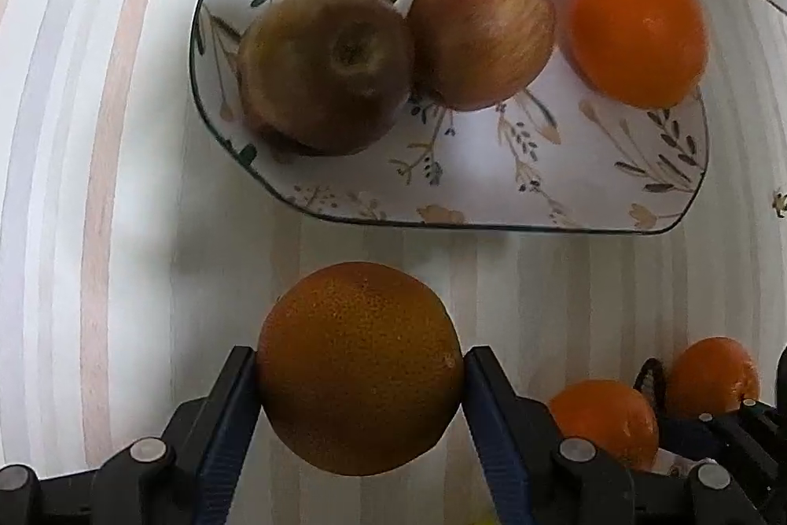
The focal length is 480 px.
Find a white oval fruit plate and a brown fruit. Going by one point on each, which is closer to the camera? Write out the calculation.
White oval fruit plate: pixel (553, 160), depth ≈ 22.0 cm
Brown fruit: pixel (362, 372), depth ≈ 10.1 cm
Compare the depths: 10.1 < 22.0
Closer to the camera: brown fruit
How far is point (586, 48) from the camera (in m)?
0.202
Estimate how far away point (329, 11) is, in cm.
14.5
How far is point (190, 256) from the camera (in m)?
0.188
